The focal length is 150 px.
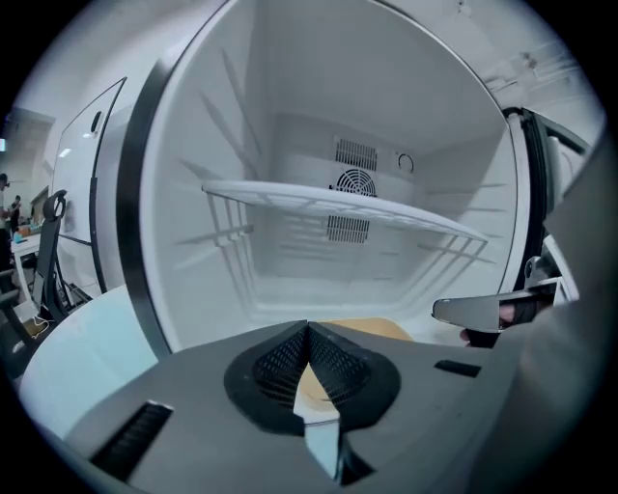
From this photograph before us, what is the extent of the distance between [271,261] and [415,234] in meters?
0.32

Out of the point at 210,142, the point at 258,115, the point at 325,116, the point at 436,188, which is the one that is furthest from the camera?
the point at 436,188

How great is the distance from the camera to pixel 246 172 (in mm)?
152

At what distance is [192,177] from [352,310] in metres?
0.34

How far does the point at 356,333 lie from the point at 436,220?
0.12 metres

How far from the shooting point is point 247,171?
15.3 centimetres

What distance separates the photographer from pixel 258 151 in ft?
0.59

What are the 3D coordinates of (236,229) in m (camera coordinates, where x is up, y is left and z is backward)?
(0.019, 0.078, -0.145)

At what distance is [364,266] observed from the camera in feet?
0.99

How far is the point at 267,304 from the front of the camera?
0.919 feet

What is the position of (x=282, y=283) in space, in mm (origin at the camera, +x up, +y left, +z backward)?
(-72, 53, -280)

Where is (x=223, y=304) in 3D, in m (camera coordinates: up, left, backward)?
(-0.054, 0.081, -0.121)

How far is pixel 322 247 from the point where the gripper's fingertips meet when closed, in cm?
17.7

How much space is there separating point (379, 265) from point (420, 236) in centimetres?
11.8

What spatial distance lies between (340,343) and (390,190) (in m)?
0.30

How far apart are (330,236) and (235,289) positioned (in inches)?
7.44

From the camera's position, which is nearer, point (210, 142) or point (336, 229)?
point (210, 142)

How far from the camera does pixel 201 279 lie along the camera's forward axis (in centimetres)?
8.4

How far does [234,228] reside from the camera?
0.14 meters

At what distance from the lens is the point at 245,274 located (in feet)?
0.65

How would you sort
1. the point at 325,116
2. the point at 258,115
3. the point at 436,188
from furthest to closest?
the point at 436,188, the point at 325,116, the point at 258,115

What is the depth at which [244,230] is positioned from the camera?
178 millimetres

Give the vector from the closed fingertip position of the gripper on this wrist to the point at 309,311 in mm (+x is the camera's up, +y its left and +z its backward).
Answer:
(-78, 7, -174)

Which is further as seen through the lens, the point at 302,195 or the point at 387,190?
the point at 387,190

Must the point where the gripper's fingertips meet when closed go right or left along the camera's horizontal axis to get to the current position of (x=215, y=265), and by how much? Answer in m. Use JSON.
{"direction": "left", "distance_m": 0.084}

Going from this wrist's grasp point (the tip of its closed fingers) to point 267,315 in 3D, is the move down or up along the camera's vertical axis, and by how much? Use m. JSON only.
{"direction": "down", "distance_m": 0.078}

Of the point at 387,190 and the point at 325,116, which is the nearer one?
the point at 325,116
